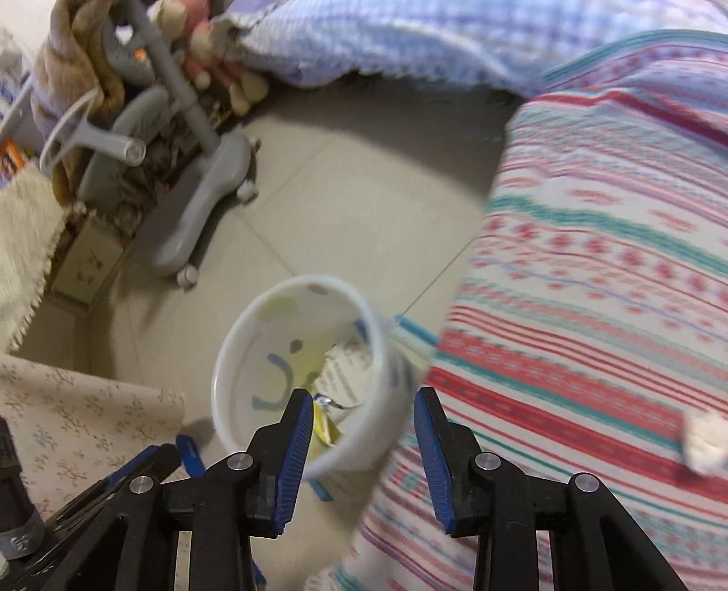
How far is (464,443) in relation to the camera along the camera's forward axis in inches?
3.19

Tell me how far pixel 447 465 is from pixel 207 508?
6.4 centimetres

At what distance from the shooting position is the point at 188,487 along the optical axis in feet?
0.210

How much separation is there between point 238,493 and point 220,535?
16 millimetres

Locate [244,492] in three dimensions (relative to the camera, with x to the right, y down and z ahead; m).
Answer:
(-0.031, 0.050, 0.064)

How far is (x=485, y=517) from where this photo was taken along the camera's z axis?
5.7cm

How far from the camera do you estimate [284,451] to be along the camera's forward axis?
7.9 cm

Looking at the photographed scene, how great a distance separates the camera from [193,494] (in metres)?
0.061

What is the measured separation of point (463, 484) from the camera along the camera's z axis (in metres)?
0.067

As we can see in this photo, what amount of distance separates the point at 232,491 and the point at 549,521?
3.35 inches

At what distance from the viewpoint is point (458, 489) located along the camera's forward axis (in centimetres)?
6.5

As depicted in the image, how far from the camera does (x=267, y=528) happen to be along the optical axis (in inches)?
2.28

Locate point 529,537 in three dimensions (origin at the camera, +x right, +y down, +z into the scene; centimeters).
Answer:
(3.6, 5.1, 4.4)
